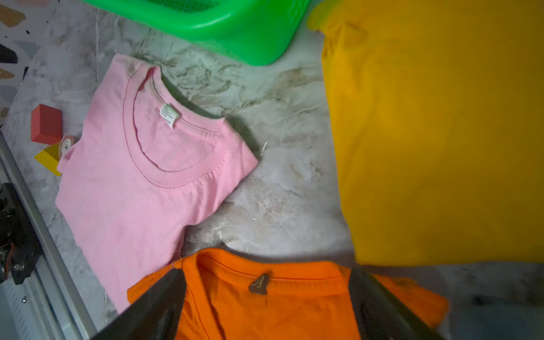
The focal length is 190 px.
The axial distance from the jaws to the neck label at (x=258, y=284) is 1.7in.
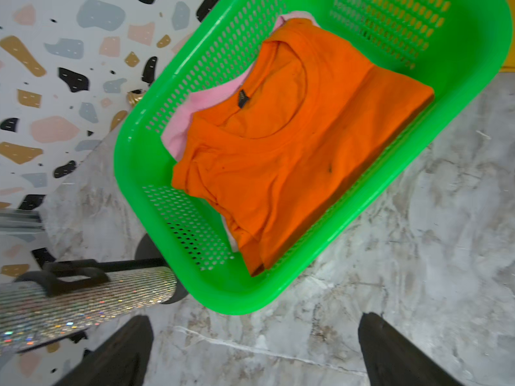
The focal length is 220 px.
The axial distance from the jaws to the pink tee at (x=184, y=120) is 9.3in.
